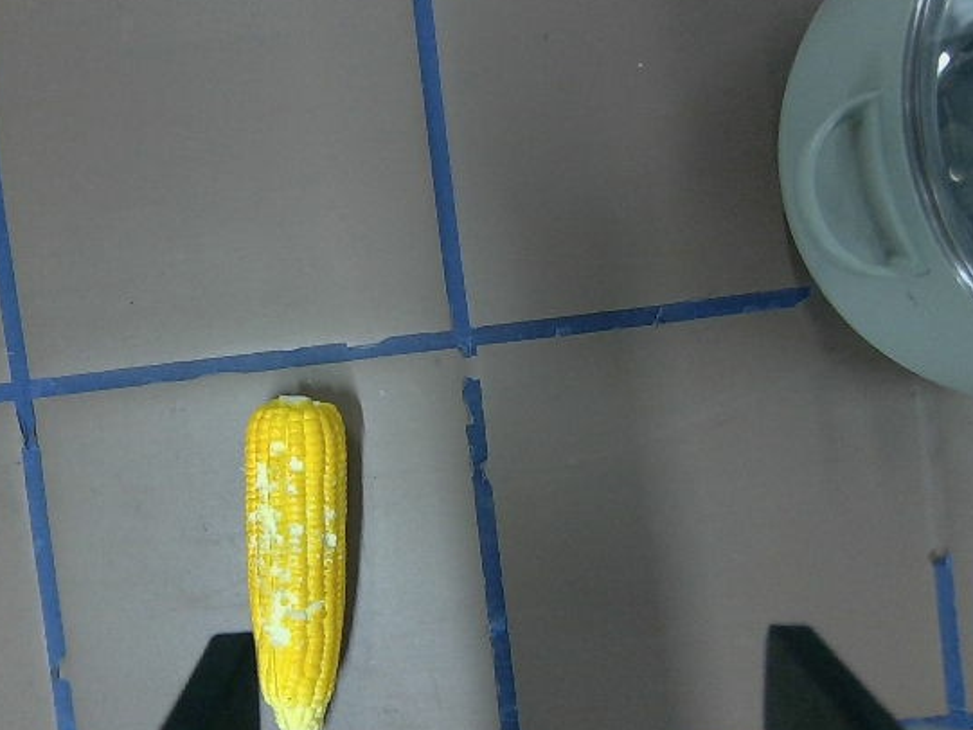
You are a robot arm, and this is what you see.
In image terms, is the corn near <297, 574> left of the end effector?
Yes
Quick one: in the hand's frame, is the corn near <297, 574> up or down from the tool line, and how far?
75 millimetres down
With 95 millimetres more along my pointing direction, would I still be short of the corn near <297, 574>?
Yes
